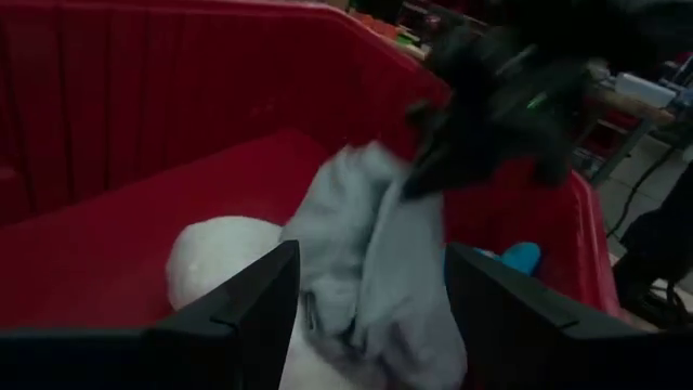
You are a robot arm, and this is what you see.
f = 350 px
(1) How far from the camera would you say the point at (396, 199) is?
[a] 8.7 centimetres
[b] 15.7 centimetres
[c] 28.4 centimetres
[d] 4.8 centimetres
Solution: c
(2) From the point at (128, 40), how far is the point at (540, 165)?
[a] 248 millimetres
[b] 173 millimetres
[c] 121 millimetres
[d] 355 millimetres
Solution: d
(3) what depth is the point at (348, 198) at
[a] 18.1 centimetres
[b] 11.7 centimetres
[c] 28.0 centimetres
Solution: c
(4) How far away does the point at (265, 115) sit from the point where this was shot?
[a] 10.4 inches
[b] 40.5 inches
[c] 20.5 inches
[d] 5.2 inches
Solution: c
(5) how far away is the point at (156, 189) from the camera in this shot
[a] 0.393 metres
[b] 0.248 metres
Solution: a
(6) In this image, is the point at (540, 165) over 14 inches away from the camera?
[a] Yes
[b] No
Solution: b
